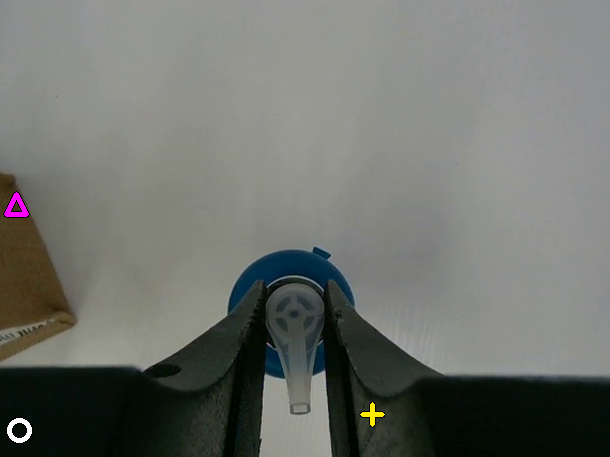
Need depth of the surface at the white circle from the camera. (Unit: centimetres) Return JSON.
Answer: {"result_cm": 3.1}
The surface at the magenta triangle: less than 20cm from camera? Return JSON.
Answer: {"result": false}
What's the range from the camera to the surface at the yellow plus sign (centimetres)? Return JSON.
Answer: {"result_cm": 5.4}
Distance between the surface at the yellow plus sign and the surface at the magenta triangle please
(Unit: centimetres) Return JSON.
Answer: {"result_cm": 38.2}
